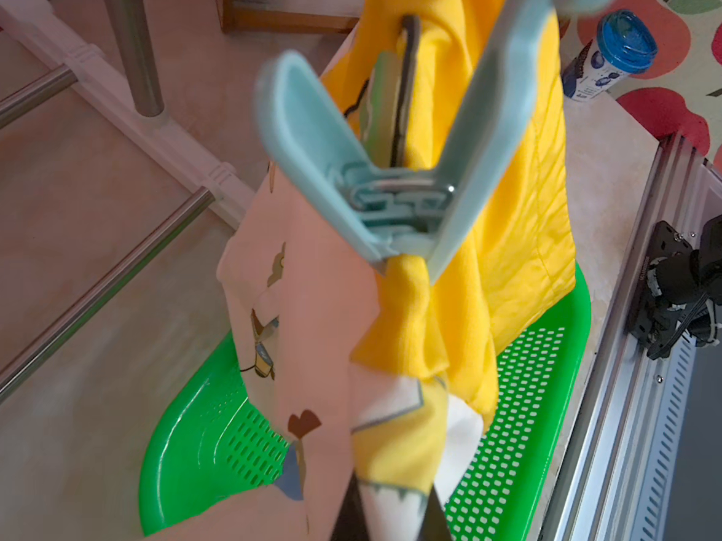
pixel 440,0 depth value: 76 mm.
depth at pixel 561,317: 412 mm.
estimated depth of pixel 22,503: 327 mm.
measured depth of pixel 514,427: 380 mm.
